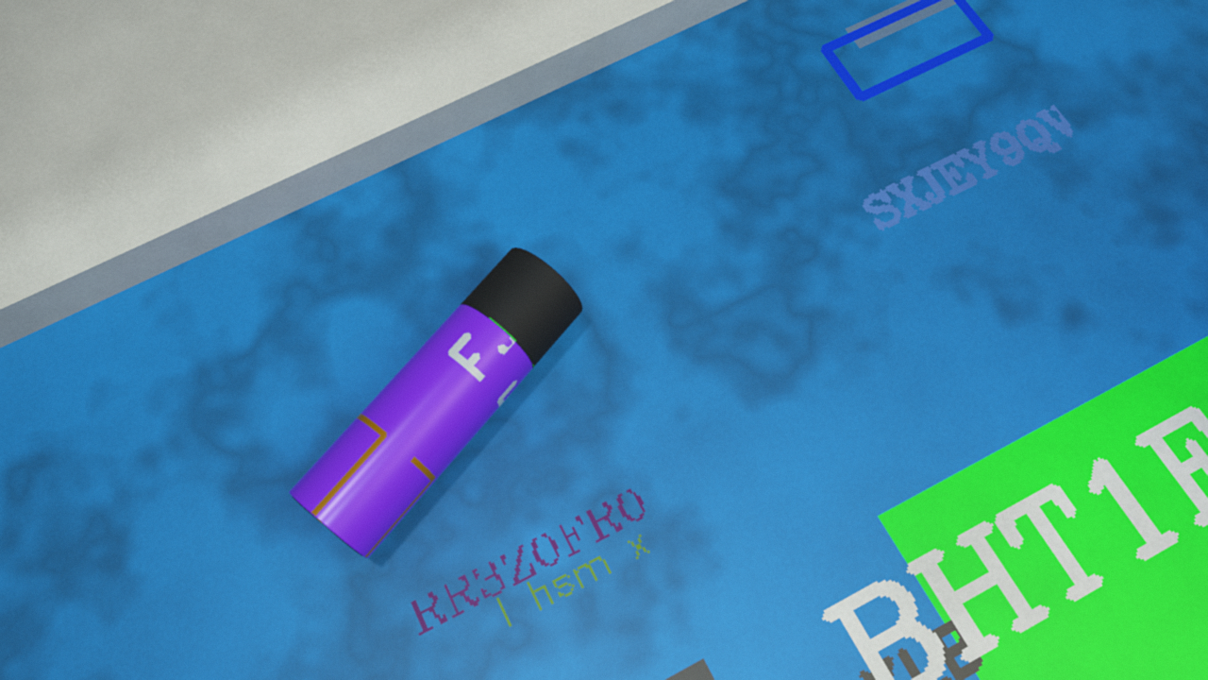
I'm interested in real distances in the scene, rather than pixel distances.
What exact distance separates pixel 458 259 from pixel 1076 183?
0.489ft

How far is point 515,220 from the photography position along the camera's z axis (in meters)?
0.240

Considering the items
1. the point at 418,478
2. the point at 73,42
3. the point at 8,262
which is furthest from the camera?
the point at 73,42

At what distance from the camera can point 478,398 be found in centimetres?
20.6

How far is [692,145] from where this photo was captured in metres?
0.246

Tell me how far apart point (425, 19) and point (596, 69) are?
0.145 feet

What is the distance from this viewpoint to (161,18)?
0.248 m

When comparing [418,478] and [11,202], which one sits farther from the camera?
[11,202]

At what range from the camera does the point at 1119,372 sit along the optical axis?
22.2 cm

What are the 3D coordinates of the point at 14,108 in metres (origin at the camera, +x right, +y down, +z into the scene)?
(-0.141, -0.056, 0.239)

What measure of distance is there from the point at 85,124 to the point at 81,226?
0.028m

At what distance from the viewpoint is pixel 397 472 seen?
0.651ft

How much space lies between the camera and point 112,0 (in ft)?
0.822

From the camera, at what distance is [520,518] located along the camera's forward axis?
0.700 feet

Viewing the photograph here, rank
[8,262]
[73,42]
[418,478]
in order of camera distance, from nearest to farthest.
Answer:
[418,478], [8,262], [73,42]

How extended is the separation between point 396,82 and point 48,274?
0.090 meters

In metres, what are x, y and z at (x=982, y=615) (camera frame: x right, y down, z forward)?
(0.077, 0.056, 0.204)

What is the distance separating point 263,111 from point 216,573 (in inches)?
4.21

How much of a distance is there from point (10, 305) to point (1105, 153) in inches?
10.11

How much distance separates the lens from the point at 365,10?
24.7 centimetres

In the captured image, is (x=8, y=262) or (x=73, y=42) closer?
(x=8, y=262)

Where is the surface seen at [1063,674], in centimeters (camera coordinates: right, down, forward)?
(9.2, 6.7, 19.9)
